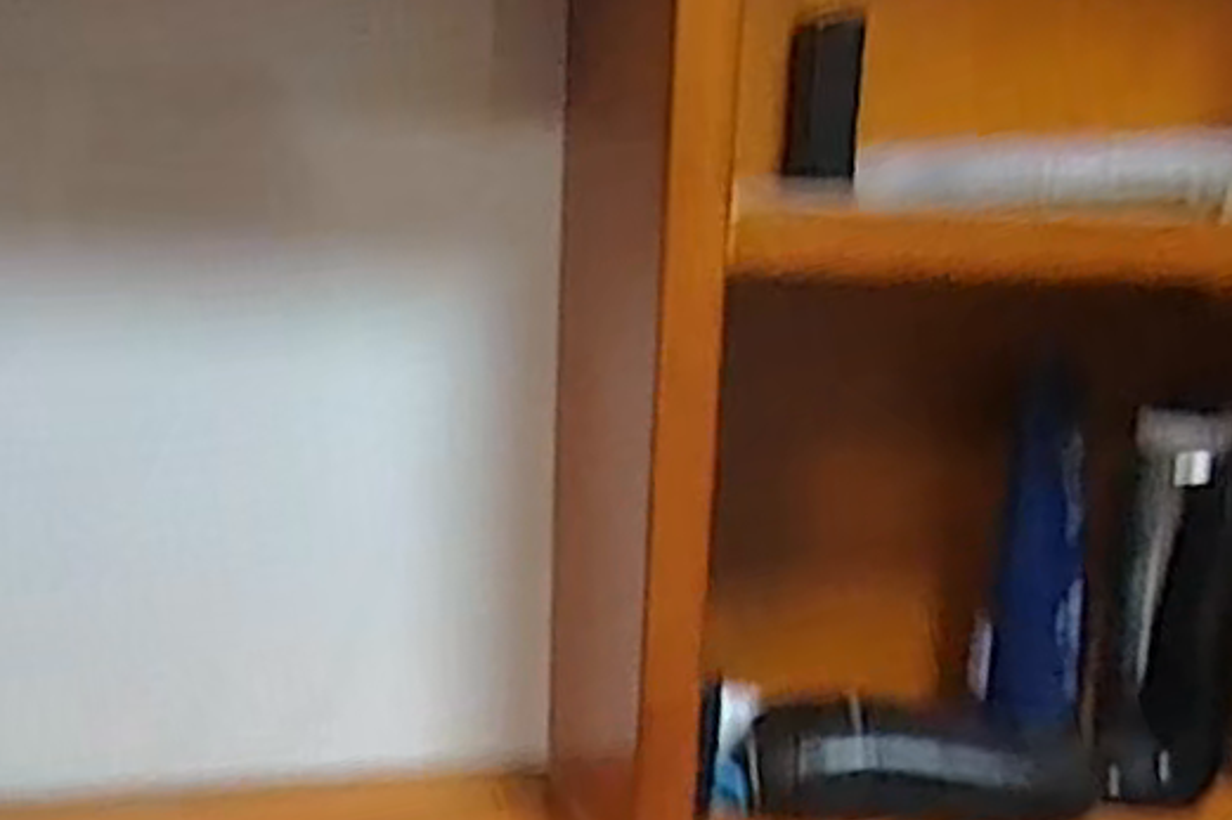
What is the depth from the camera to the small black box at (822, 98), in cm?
47.7
